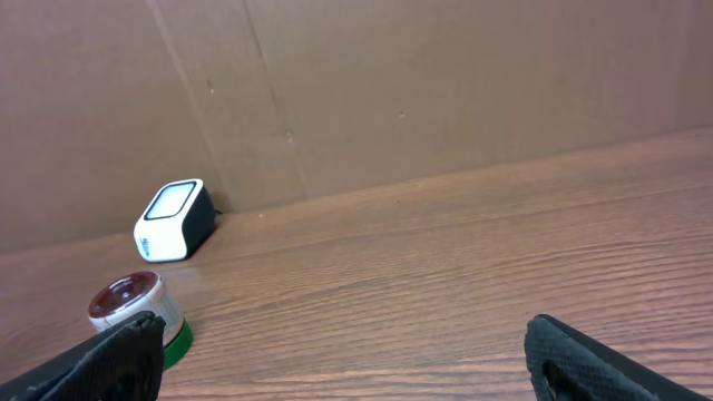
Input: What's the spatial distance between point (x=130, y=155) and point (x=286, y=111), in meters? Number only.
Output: 0.311
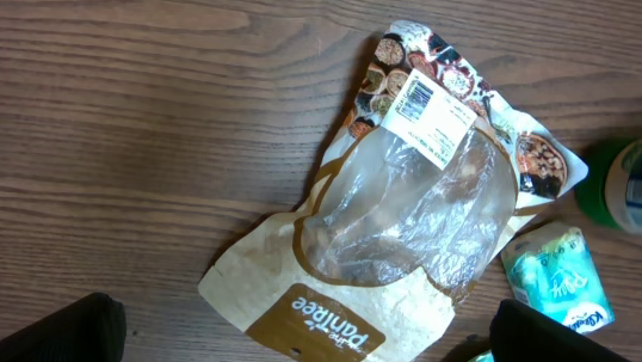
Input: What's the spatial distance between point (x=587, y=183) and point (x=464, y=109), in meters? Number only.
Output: 0.131
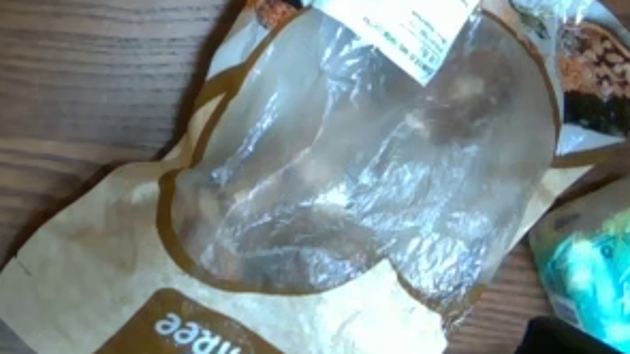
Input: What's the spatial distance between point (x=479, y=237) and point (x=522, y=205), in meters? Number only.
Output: 0.022
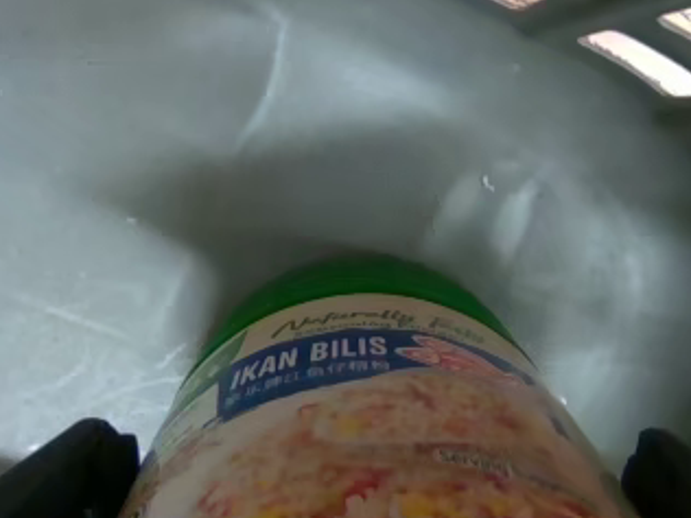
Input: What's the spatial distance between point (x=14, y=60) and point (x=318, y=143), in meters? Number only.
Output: 0.053
